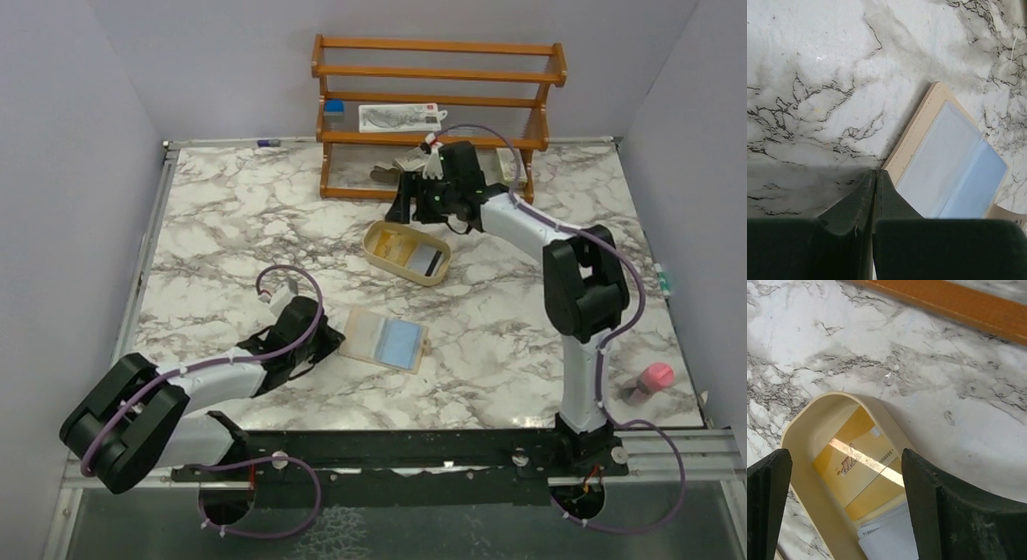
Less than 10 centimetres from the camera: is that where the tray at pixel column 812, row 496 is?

no

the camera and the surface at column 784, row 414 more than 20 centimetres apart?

yes

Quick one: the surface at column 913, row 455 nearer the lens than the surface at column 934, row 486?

no

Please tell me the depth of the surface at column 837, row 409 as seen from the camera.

22.8 centimetres

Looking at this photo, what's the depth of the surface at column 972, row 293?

18.4 centimetres

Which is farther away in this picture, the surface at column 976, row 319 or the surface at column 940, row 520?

the surface at column 976, row 319

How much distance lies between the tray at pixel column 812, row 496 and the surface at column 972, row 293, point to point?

20.4 centimetres

